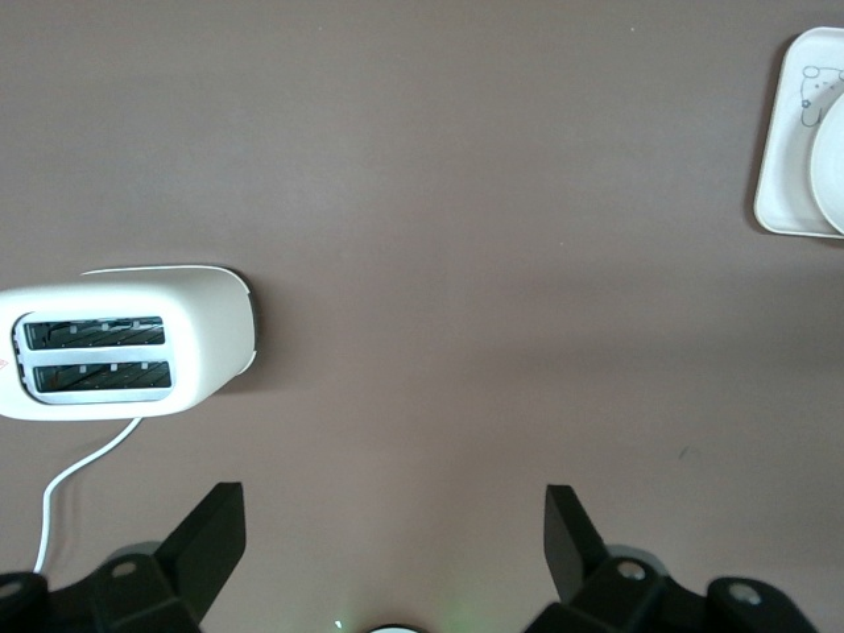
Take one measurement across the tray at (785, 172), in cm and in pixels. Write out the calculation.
Actual span ~ 21.3 cm
Edge pixels: (799, 36), (799, 234)
Span in the image = 234 - 36 = 198 px
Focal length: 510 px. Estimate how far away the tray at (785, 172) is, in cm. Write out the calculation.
Distance = focal length * actual span / span in the image = 510 * 21.3 / 198 = 54.9 cm
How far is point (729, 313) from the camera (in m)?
0.619
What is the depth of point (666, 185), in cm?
59.0
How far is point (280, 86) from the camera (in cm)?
57.1
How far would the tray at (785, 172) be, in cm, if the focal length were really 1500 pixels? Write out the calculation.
Distance = focal length * actual span / span in the image = 1500 * 21.3 / 198 = 161.4 cm
